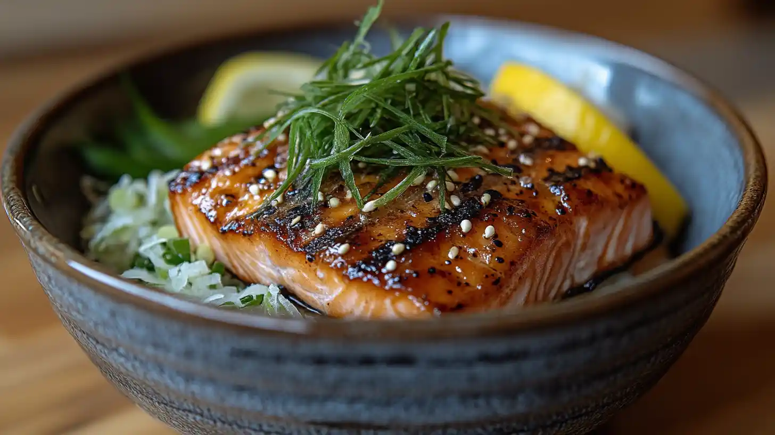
Operator: How long is the grilled salmon fillet at pixel (414, 230) in reality?
Options: 49 mm | 92 mm
Robot: 92 mm
Operator: Of the lemon wedge at pixel (588, 134) and the grilled salmon fillet at pixel (414, 230), which sits deeper in the scene?
Options: the lemon wedge | the grilled salmon fillet
Robot: the lemon wedge
